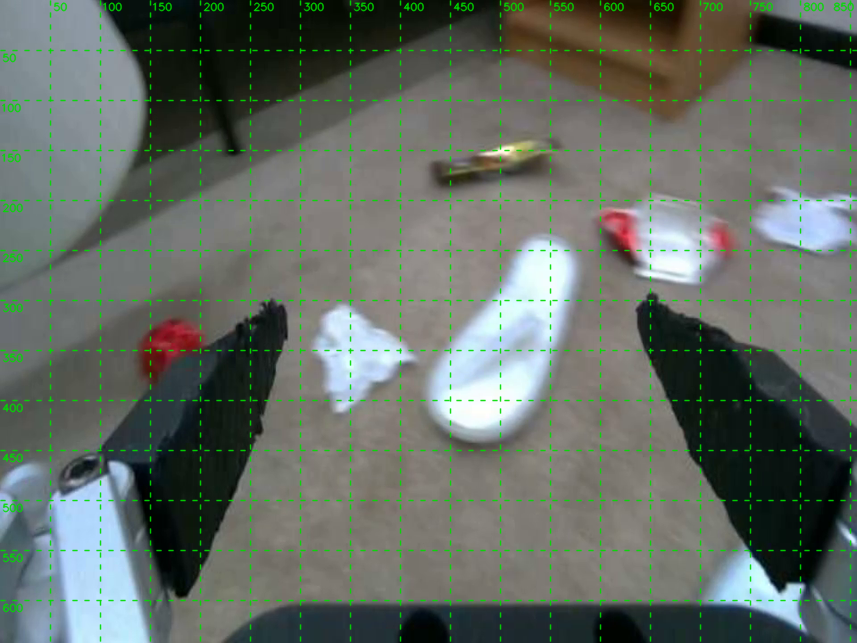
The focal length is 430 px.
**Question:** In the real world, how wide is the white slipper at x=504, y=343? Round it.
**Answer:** 10 cm

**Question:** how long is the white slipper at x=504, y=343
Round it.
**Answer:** 25 cm

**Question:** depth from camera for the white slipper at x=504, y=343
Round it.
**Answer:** 46 cm

